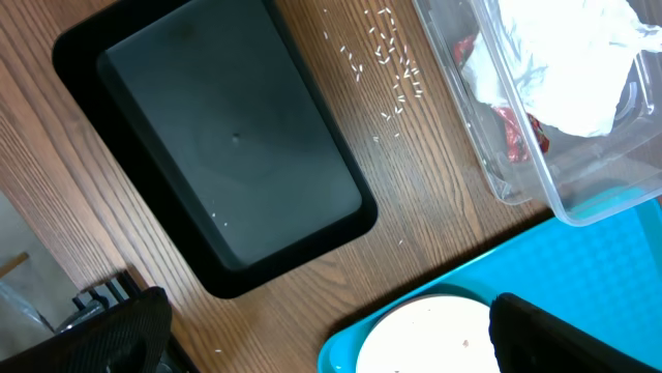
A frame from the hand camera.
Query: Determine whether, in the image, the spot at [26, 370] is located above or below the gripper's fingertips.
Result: Below
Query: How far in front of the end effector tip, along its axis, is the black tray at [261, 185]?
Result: 23.6 cm
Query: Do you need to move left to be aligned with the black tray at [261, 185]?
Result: Yes
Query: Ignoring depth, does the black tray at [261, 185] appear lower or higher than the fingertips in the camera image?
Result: Higher
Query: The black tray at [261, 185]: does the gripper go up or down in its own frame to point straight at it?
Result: Down
